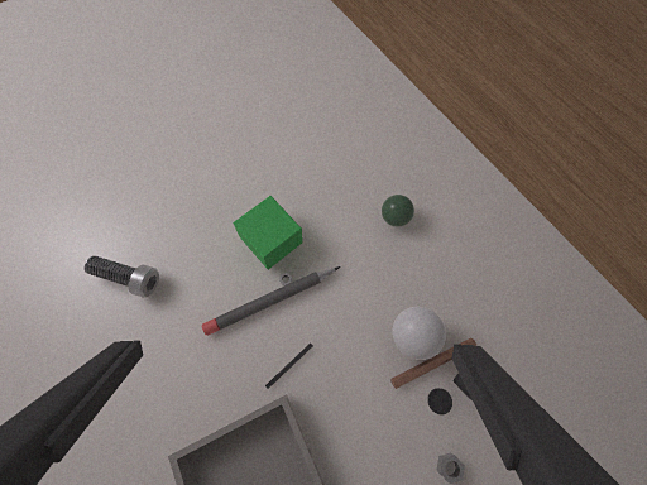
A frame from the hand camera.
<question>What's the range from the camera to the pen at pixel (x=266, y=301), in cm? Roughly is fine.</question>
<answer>29 centimetres</answer>
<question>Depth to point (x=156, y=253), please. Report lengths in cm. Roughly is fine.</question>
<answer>31 centimetres</answer>
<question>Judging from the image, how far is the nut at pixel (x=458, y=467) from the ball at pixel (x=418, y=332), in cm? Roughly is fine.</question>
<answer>10 centimetres</answer>
